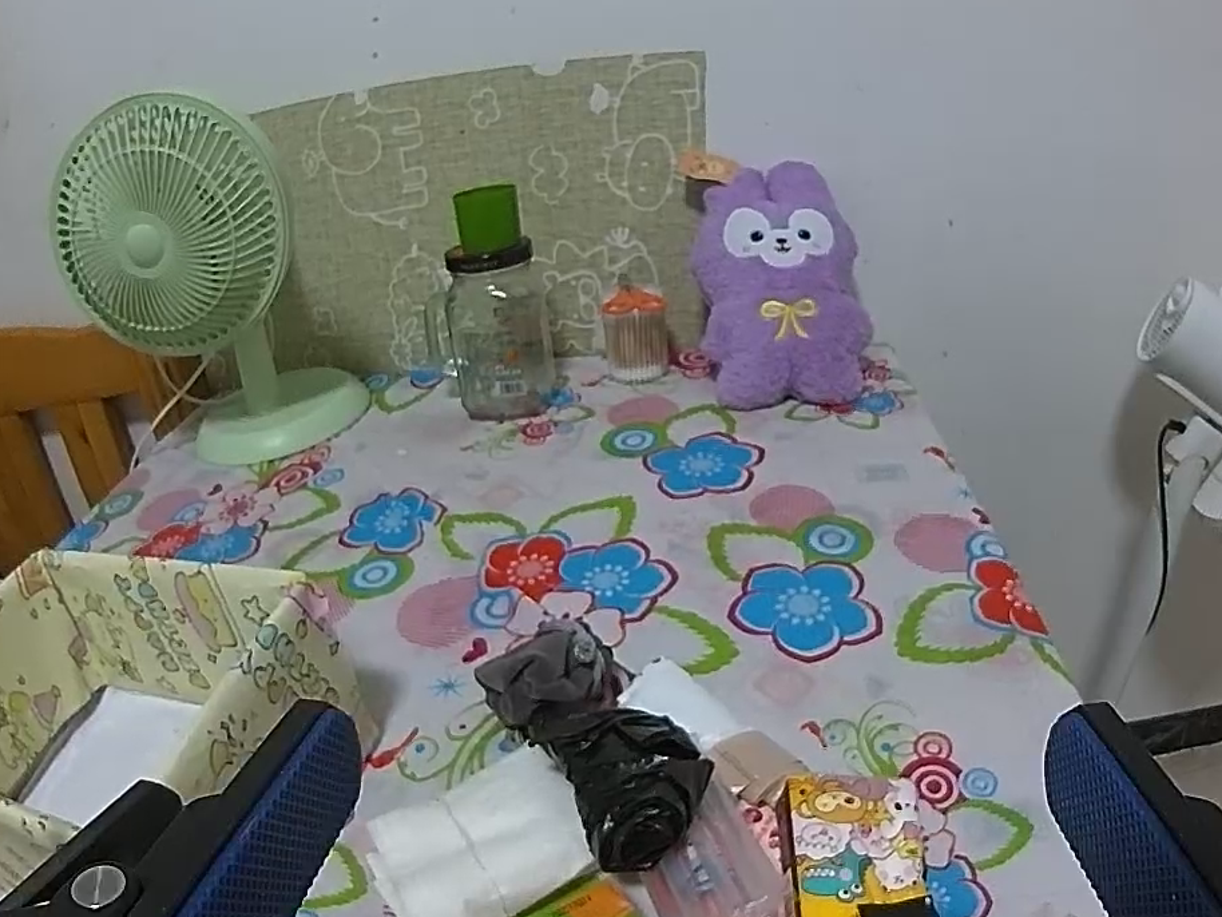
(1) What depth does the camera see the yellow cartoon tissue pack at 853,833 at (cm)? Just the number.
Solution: 26.8
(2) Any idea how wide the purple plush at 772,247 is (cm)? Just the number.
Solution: 12.2
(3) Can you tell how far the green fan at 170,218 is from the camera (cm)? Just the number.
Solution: 48.5
